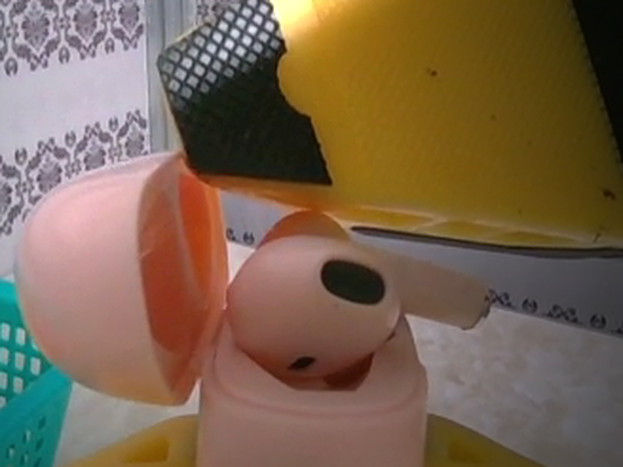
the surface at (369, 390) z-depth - 0.062m
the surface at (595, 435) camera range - 0.475m
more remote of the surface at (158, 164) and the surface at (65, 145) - the surface at (65, 145)
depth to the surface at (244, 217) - 0.801m
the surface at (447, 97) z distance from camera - 0.076m
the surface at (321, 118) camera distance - 0.078m
